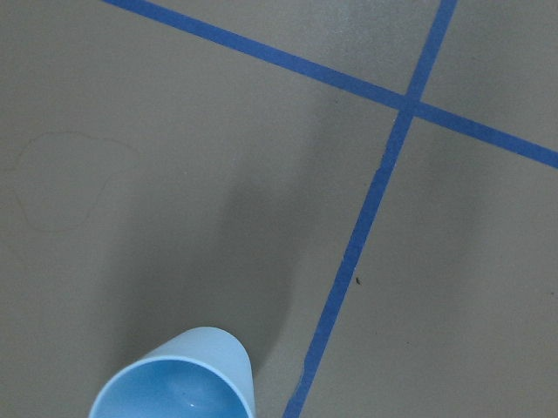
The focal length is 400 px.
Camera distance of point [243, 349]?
Roughly 25.1 cm.

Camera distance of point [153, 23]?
Roughly 26.3 cm.

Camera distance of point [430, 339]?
Roughly 25.7 cm.

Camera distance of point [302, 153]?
Roughly 25.9 cm.

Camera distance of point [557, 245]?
Roughly 25.5 cm.

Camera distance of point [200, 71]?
Roughly 26.2 cm.

